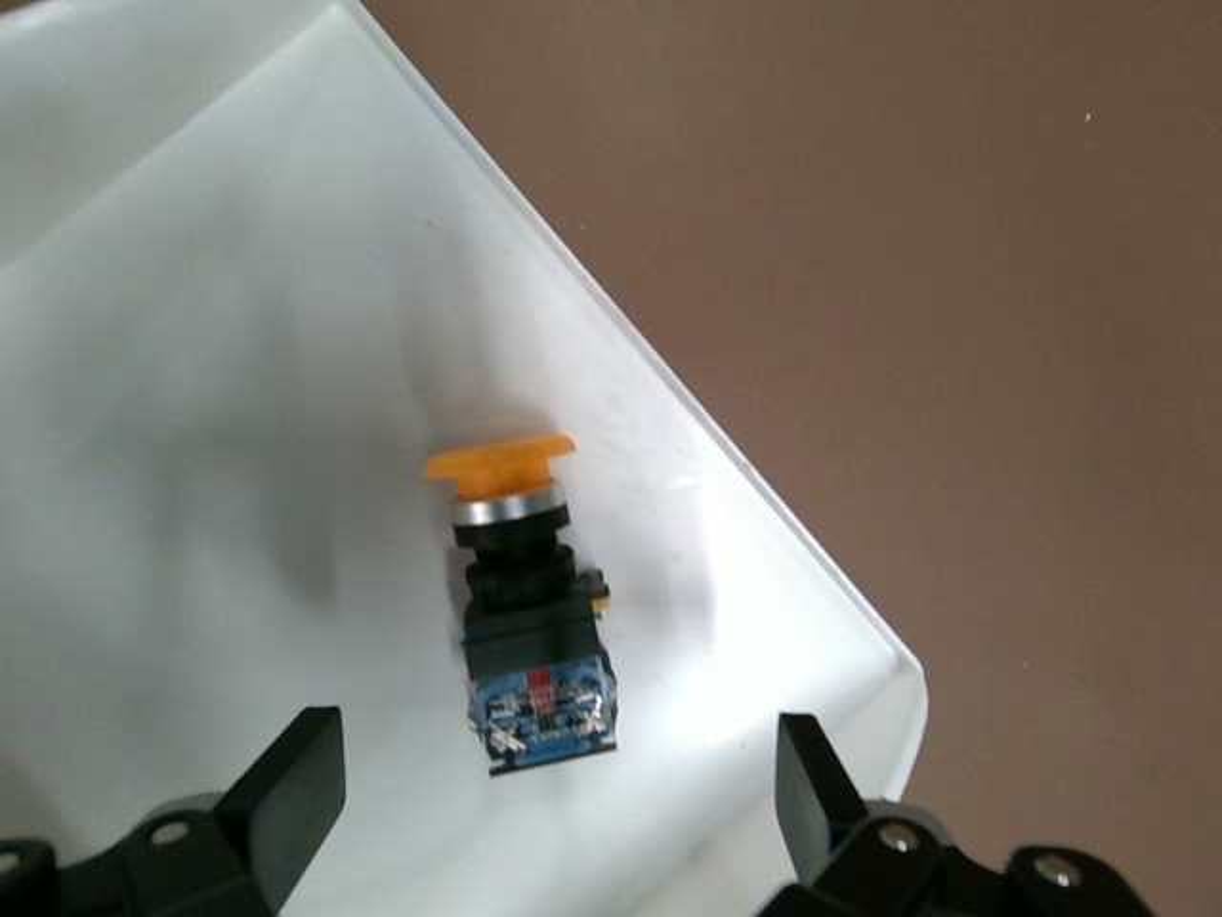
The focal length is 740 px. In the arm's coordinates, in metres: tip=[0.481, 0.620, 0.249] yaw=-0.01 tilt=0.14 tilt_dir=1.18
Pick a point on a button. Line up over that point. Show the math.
Button: pixel (522, 604)
Where the gripper would land: (567, 704)
Gap right in the picture ~ -0.011 m
Gap up in the picture ~ 0.025 m
Picture right, in the arm's axes = (cos(yaw), sin(yaw)) = (cos(-0.01), sin(-0.01)) = (1.000, -0.010)
Picture up, in the arm's axes = (-sin(yaw), cos(yaw)) = (0.010, 1.000)
Move = gap right * picture right + gap up * picture up = -0.011 * (1.000, -0.010) + 0.025 * (0.010, 1.000) = (-0.011, 0.025) m
New position = tip + move = (0.481, 0.620) + (-0.011, 0.025) = (0.470, 0.645) m
Distance to move = sqrt((-0.011)**2 + 0.025**2) = 0.027 m
Lined up to begin with (within 0.02 m)? 0.027 >= 0.02, so no
